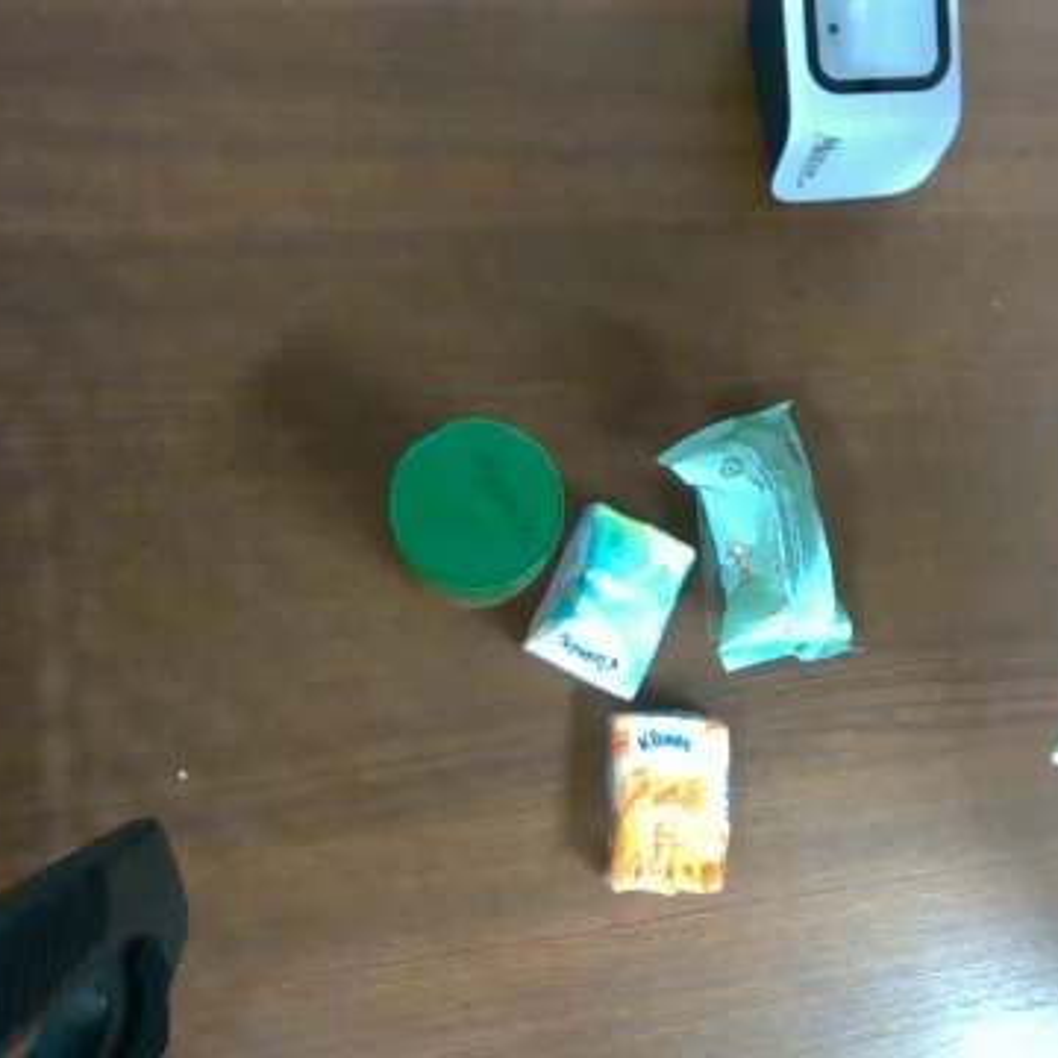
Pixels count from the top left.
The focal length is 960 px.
I'm trying to figure out the layout here. Is the green screw lid on the left or the right of the teal packet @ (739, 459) in the photo? Format: JSON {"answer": "left"}
Is the green screw lid too wide for fingers limited to a 2 inches opening? Format: JSON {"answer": true}
